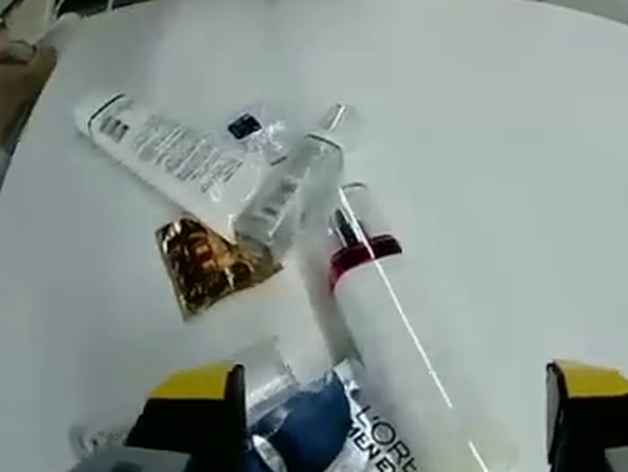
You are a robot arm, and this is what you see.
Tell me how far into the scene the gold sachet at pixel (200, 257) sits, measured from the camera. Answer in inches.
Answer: 8.6 in
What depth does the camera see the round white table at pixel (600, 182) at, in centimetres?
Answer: 25.9 cm
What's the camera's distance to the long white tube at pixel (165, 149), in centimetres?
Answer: 23.4 cm
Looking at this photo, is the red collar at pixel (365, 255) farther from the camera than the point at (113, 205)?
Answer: no
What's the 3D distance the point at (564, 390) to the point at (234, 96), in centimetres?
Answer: 30.3 cm
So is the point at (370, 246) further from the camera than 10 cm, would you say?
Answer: yes
